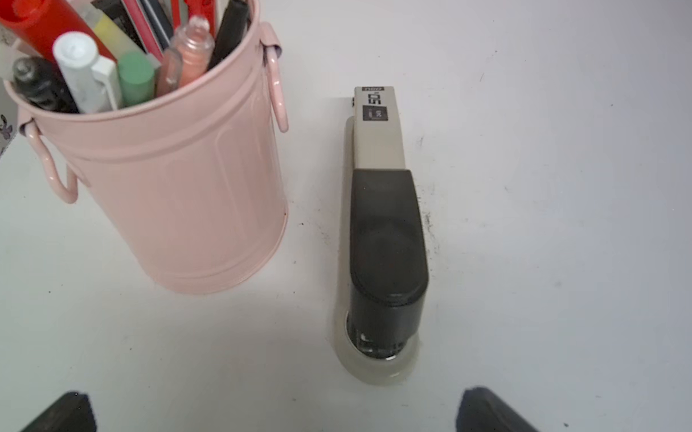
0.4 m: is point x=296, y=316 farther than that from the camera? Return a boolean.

false

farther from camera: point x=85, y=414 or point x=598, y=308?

point x=598, y=308

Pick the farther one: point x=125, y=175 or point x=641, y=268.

point x=641, y=268

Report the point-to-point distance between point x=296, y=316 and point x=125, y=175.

0.104 m

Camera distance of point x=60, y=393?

0.163 m

